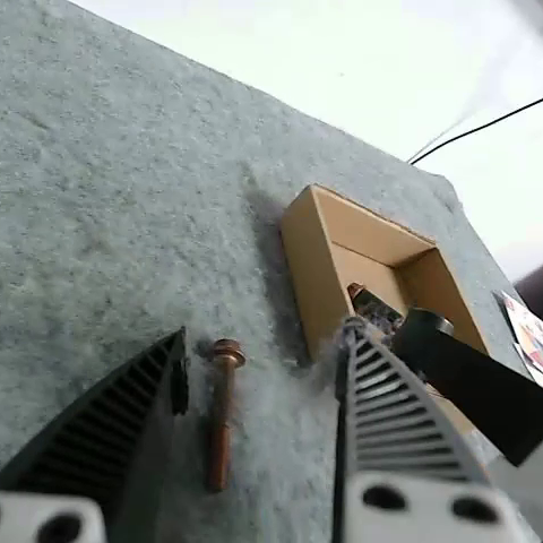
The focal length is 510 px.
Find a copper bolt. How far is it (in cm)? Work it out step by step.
Pixel: (226, 351)
Opposite edges: (224, 489), (228, 340)
Span in pixels = sqrt((228 - 224)**2 + (489 - 340)**2) = 149 px
Real span ~ 7.1 cm
Depth = focal length * real span / span in pixels = 510 * 7.1 / 149 = 24.3 cm
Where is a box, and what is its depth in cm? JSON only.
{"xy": [393, 263], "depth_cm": 44.4}
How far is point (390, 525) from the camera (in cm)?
7.2
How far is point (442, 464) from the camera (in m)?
0.09
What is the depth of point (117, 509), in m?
0.08
